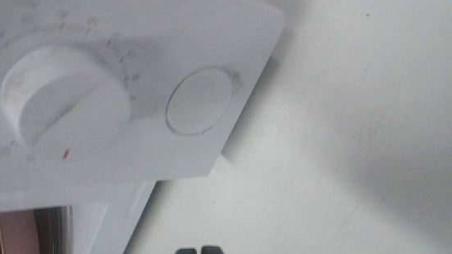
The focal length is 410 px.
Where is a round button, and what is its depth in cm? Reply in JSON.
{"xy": [202, 100], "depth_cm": 17.2}
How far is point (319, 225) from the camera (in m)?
0.186
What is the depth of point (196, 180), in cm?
24.4
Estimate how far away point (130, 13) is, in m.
0.128
